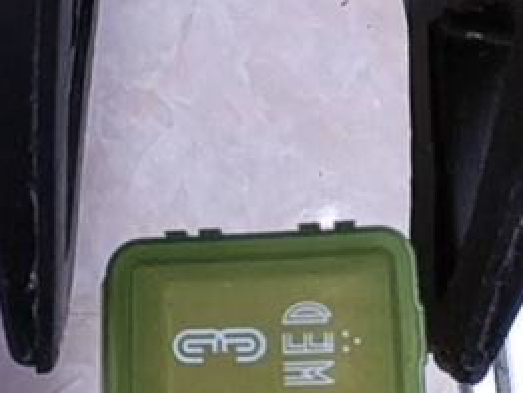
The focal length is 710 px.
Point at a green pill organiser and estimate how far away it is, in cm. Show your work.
Position in the image: (247, 343)
Edges: (105, 354), (421, 335)
Size in pixels = √((421 − 105)² + (354 − 335)²) = 317 px
Real size ≈ 3.9 cm
Depth = focal length × real size / size in pixels = 710 × 3.9 / 317 = 8.7 cm
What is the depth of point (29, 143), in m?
0.074
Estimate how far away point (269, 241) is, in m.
0.088
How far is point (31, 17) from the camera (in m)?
0.069
